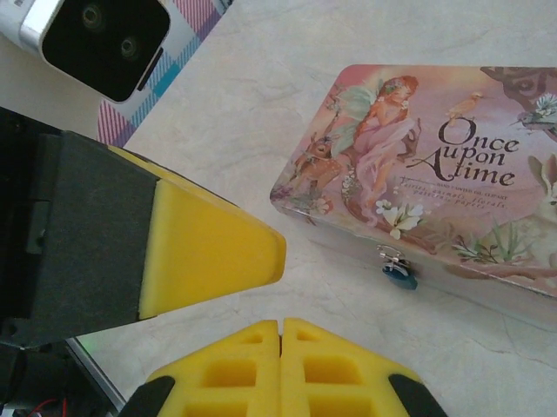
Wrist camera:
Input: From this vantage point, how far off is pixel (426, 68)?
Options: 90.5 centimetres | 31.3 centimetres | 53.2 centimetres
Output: 31.3 centimetres
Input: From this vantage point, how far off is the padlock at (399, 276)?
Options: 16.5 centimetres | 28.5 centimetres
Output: 28.5 centimetres
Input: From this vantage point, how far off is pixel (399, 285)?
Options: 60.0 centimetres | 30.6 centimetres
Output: 30.6 centimetres
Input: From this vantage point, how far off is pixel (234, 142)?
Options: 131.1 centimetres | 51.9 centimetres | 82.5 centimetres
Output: 51.9 centimetres
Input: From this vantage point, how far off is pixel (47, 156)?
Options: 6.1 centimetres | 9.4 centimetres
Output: 9.4 centimetres
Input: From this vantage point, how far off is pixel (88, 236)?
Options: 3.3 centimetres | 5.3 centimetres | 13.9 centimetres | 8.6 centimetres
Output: 8.6 centimetres
